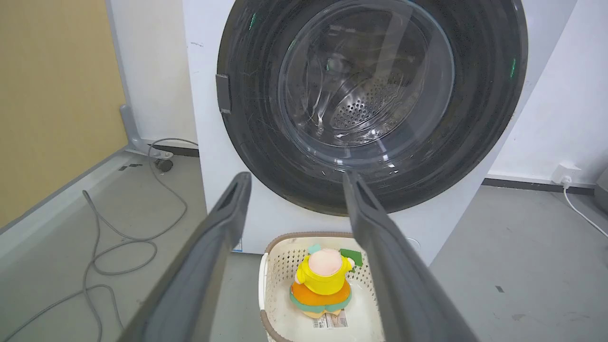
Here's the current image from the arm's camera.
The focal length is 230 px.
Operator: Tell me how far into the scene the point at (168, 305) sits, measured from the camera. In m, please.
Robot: That's 0.054 m.
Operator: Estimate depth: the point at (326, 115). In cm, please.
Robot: Close to 47.8 cm.
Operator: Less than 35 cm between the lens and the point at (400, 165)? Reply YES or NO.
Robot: NO
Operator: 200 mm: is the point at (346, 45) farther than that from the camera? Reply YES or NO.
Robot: YES
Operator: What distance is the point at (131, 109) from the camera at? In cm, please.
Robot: Looks like 95.6 cm.
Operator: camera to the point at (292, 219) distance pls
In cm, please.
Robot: Looks like 56.3 cm.
